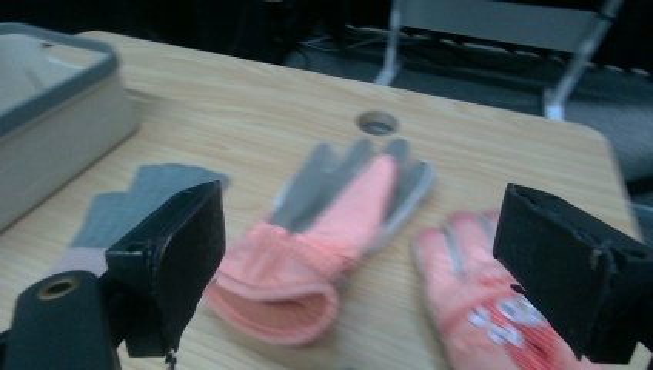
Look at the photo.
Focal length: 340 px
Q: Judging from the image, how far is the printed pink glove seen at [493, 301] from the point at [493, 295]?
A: 0.4 centimetres
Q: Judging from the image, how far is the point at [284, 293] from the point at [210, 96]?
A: 32.6 centimetres
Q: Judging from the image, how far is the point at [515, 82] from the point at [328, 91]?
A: 154.9 centimetres
